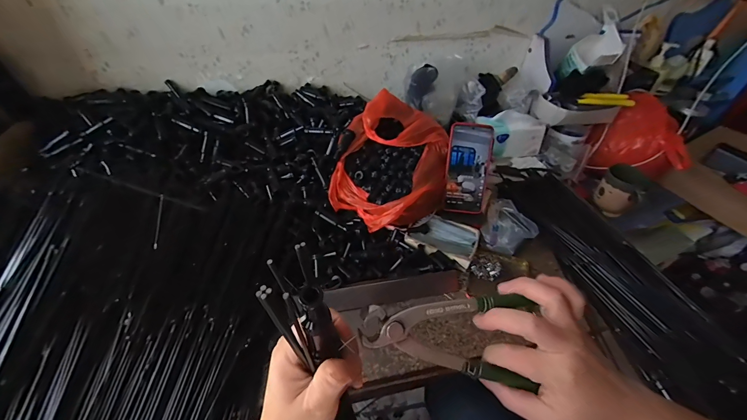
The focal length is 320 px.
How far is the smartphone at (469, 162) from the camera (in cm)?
61.0
